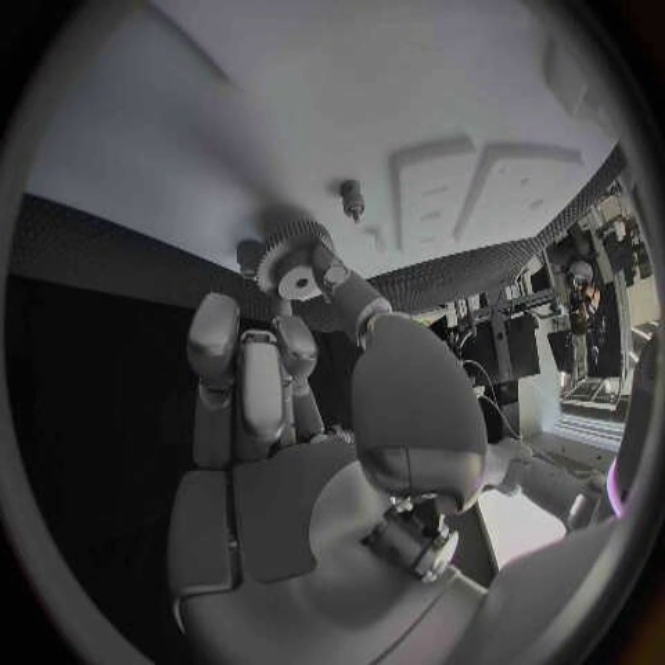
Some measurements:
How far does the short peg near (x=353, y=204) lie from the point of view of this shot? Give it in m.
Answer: About 0.100 m.
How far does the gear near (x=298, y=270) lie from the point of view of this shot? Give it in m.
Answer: About 0.124 m.
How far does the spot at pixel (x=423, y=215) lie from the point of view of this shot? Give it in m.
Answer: About 0.129 m.
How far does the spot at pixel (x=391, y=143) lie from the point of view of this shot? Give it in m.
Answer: About 0.077 m.
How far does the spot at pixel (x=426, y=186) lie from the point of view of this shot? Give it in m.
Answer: About 0.100 m.
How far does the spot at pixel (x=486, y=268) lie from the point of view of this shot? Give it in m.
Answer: About 0.275 m.
